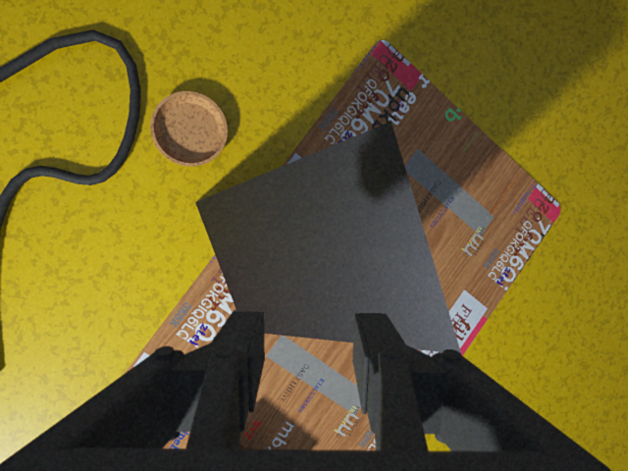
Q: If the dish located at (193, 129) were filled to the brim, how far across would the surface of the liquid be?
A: 1.8 inches
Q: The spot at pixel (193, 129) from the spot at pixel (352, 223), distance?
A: 6.1 inches
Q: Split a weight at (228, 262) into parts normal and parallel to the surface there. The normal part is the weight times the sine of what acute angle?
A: 32°
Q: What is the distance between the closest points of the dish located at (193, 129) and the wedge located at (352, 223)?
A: 0.9 inches
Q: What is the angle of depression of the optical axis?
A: 77°
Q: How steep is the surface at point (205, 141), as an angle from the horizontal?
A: 0°
